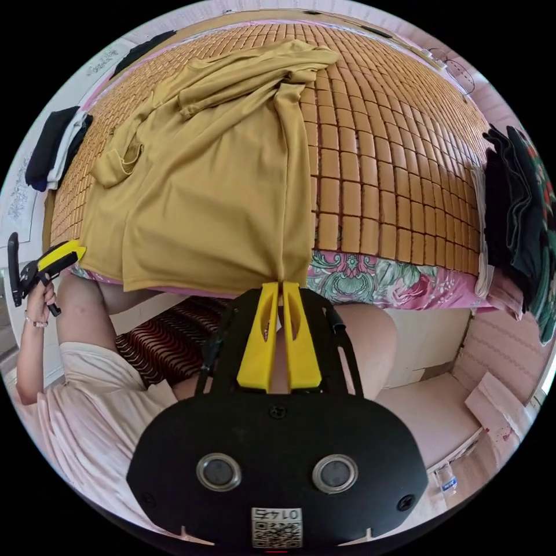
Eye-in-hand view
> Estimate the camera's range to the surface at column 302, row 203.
135 millimetres
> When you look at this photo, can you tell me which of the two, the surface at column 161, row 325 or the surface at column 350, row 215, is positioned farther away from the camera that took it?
The surface at column 161, row 325
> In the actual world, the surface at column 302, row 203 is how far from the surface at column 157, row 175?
163 millimetres
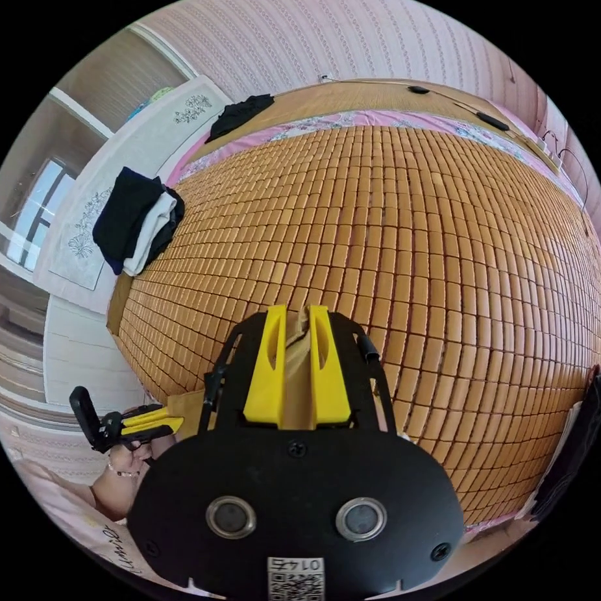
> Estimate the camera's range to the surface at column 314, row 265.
251 millimetres
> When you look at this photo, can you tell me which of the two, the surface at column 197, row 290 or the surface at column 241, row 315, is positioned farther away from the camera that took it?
The surface at column 197, row 290
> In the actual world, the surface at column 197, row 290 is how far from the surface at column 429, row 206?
431 millimetres
